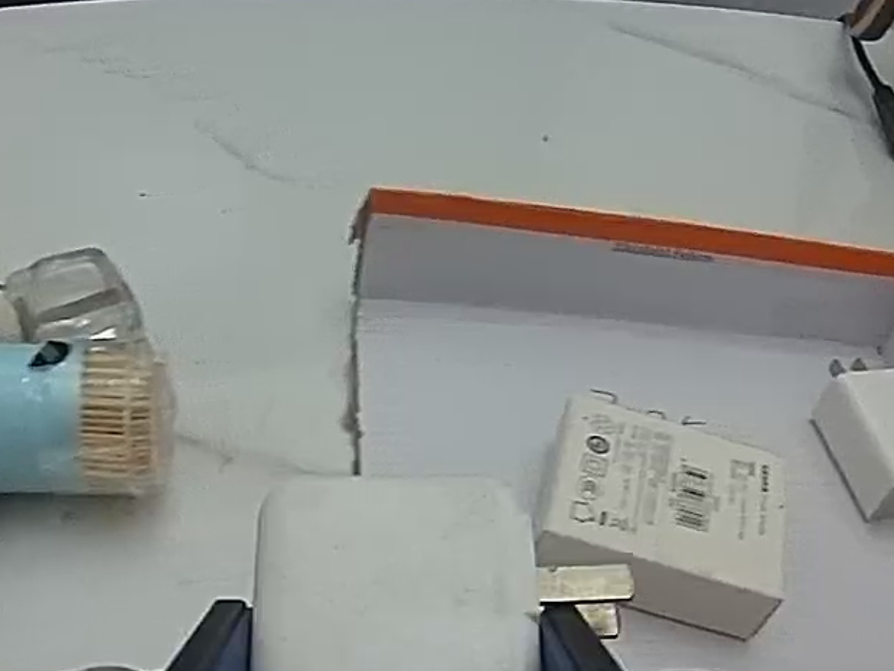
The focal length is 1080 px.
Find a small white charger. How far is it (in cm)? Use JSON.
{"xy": [886, 439], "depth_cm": 34.6}
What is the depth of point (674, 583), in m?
0.30
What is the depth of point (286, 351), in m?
0.37
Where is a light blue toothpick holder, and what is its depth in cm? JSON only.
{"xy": [42, 416], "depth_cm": 28.5}
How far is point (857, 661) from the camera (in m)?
0.31
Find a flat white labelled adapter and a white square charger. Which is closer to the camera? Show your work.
Flat white labelled adapter: pixel (671, 510), depth ≈ 31.0 cm
White square charger: pixel (390, 611), depth ≈ 14.0 cm
Compare the depths: 14.0 < 31.0
Closer: white square charger
